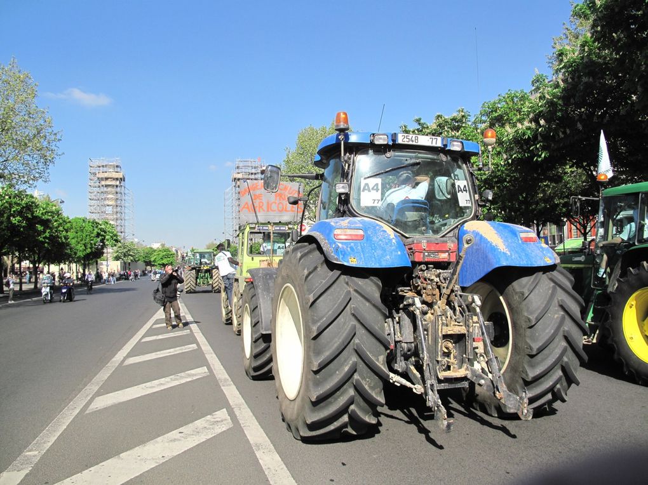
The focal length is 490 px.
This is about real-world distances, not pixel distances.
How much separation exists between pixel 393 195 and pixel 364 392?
1.94 metres

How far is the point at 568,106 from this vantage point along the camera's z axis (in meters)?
11.3

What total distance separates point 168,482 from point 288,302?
5.63ft

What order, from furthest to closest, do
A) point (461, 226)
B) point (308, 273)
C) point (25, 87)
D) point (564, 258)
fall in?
point (25, 87)
point (564, 258)
point (461, 226)
point (308, 273)

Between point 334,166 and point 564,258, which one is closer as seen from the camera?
point 334,166

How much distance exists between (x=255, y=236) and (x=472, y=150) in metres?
8.48

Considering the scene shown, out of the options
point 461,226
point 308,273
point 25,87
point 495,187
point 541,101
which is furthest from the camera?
point 25,87

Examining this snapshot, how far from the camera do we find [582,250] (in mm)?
8258

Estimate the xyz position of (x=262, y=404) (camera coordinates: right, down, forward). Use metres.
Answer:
(-0.67, 1.75, 5.27)

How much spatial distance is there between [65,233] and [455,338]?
4294 cm

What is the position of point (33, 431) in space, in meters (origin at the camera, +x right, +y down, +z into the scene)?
(-2.76, 1.80, 4.62)

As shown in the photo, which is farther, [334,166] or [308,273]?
[334,166]

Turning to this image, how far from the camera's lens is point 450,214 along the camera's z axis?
481 cm

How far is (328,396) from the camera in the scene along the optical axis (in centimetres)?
353

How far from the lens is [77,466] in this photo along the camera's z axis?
12.4ft

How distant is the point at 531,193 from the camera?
15.8 metres

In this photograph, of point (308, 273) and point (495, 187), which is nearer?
point (308, 273)

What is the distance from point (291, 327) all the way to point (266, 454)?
111cm

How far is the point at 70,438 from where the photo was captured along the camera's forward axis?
173 inches

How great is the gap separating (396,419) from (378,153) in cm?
251

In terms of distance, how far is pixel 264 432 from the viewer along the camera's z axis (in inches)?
172

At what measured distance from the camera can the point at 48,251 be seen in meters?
38.5

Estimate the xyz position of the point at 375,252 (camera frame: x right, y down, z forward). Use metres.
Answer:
(0.40, 0.08, 3.75)
